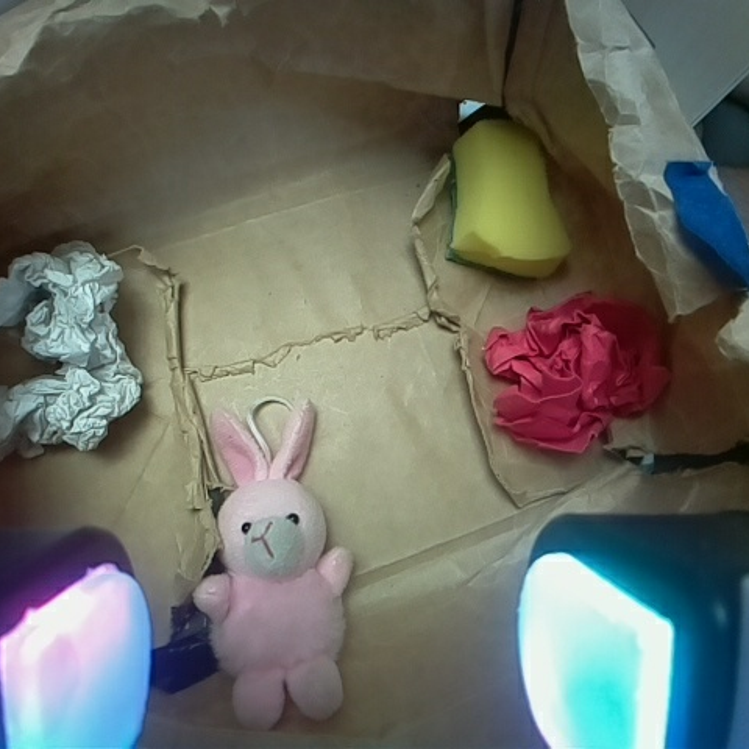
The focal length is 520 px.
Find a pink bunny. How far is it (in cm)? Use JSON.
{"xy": [273, 585], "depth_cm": 16.4}
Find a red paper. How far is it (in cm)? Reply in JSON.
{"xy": [576, 373], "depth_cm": 17.4}
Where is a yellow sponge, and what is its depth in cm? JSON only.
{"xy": [507, 202], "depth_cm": 19.2}
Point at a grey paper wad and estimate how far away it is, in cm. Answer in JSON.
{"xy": [55, 351], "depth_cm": 16.6}
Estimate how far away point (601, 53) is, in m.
0.122
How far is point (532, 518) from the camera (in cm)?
19.7
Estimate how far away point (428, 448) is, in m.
0.202
